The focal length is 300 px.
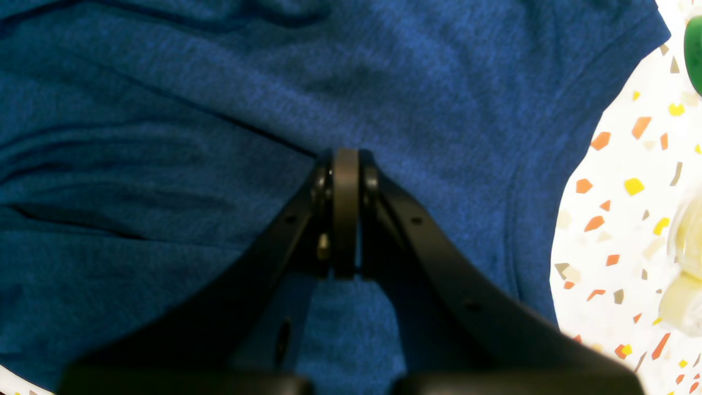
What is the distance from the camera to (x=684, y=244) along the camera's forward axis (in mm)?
180

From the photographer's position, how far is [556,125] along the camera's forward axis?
157 millimetres

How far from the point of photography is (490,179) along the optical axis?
159mm

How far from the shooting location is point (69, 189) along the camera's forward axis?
0.467ft

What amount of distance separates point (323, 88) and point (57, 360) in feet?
0.647

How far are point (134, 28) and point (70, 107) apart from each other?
4.7 cm

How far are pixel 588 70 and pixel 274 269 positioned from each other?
18.2 cm

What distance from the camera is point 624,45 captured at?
15.1cm

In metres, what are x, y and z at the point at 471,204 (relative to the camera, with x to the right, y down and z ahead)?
(0.064, 0.003, 0.161)

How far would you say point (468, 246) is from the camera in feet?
0.541

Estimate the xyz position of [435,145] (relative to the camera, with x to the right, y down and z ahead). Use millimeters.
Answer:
(42, -26, 152)

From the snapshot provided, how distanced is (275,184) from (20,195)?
12.0 cm

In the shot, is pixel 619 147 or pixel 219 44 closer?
pixel 219 44

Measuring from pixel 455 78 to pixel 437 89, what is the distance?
0.034ft

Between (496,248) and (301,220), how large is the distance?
0.420ft

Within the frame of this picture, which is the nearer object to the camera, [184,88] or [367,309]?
[184,88]

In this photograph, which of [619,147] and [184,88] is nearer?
[184,88]

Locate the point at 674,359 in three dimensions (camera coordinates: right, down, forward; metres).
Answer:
(0.216, 0.108, 0.196)

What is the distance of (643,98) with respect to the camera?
161 millimetres

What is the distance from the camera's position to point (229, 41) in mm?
134

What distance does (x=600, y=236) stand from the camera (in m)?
0.175
